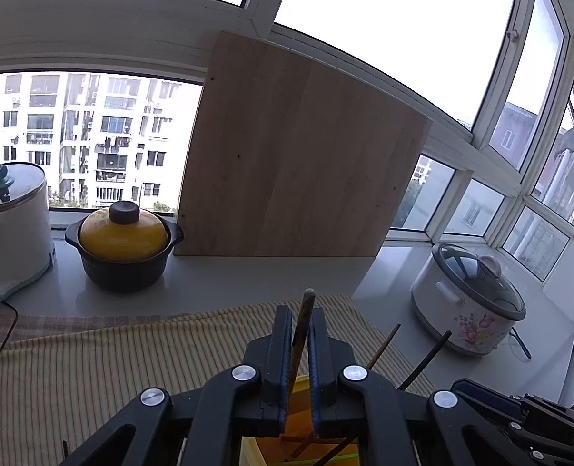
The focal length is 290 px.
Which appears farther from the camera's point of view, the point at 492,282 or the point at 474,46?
the point at 474,46

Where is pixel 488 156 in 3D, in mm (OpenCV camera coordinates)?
(809, -318, 958)

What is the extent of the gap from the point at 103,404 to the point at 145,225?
0.892 feet

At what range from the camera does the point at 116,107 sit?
441mm

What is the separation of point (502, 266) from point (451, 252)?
3.385 ft

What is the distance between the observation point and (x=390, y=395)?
69mm

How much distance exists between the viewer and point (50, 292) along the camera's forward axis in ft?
1.11

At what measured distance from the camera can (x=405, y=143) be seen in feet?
2.16

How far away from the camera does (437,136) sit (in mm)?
741

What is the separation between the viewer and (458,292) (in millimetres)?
483

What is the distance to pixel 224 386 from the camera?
0.247ft

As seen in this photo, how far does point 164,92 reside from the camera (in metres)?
0.47

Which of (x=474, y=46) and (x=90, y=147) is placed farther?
(x=474, y=46)

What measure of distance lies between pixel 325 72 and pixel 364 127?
0.505 feet

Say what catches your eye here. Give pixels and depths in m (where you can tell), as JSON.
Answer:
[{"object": "brown chopstick", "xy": [304, 322], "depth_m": 0.114}, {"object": "wooden board", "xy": [297, 155], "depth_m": 0.549}, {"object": "white kettle", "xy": [6, 227]}, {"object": "cloth", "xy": [106, 369], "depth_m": 0.285}, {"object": "flowered rice cooker", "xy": [468, 303], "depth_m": 0.469}, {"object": "yellow-lidded pot", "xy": [123, 236], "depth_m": 0.383}]

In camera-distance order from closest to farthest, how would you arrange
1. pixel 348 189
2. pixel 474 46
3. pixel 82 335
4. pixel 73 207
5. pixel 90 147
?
pixel 82 335 < pixel 90 147 < pixel 73 207 < pixel 348 189 < pixel 474 46

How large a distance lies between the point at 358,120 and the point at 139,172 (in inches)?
18.12

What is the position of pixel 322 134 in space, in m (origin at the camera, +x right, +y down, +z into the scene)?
(0.069, -0.193, 0.550)
